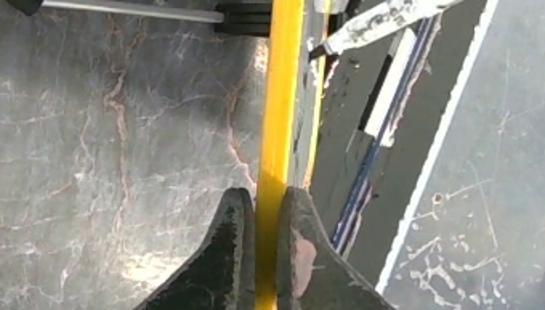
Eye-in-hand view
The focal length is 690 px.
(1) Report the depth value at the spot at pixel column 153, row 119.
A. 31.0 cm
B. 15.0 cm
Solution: A
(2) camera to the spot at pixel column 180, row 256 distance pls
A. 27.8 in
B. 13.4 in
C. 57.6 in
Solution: B
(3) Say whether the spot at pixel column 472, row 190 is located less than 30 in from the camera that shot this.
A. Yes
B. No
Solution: A
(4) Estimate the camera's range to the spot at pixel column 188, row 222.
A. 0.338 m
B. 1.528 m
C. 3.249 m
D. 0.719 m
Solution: A
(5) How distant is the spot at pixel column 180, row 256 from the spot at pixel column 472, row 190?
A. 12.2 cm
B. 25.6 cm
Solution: B
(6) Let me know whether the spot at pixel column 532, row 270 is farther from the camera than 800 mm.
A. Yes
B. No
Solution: B
